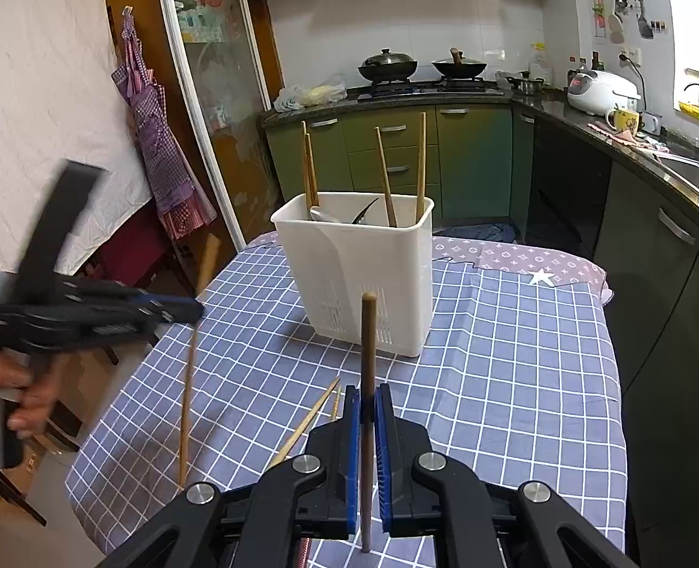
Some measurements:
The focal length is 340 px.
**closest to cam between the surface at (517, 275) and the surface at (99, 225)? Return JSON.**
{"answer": "surface at (517, 275)"}

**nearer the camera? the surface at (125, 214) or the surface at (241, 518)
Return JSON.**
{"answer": "surface at (241, 518)"}

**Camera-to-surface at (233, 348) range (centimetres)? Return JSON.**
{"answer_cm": 41.0}

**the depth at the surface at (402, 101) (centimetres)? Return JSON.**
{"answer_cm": 146.5}

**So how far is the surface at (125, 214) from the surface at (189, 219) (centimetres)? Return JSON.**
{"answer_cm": 30.3}

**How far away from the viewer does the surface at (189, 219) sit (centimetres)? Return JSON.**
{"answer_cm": 131.9}

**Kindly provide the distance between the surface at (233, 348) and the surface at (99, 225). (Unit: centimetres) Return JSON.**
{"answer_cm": 95.4}

